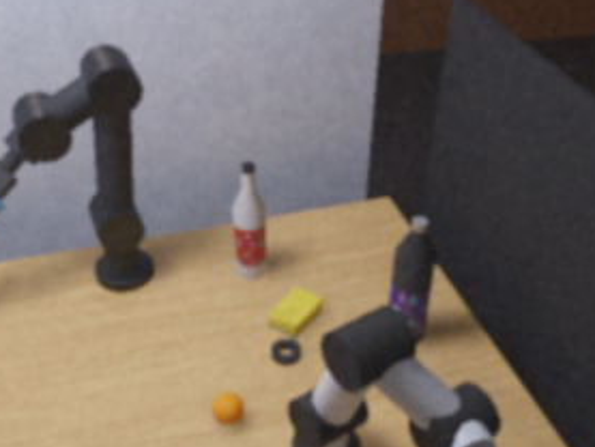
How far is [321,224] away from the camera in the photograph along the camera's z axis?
6.747 feet

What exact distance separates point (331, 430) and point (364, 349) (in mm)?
270

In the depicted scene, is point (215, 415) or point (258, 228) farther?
point (258, 228)

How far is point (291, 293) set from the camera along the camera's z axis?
1775mm

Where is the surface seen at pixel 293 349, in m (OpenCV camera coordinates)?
(-0.010, 0.273, 1.663)

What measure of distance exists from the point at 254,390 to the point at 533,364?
66.7cm

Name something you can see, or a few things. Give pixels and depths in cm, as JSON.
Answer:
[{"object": "sponge", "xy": [295, 312], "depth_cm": 172.2}, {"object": "bottle", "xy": [250, 228], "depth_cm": 177.7}]

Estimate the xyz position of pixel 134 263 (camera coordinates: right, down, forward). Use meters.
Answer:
(-0.382, 0.095, 1.822)

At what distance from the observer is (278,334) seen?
1719 millimetres

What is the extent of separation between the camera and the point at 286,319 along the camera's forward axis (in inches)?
67.11

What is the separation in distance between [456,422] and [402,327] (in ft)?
0.574

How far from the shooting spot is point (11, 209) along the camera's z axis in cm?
204.4

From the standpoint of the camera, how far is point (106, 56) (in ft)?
5.106

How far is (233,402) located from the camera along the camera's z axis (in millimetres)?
1483

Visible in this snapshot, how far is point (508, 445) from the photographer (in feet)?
4.843

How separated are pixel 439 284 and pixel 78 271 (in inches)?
34.37
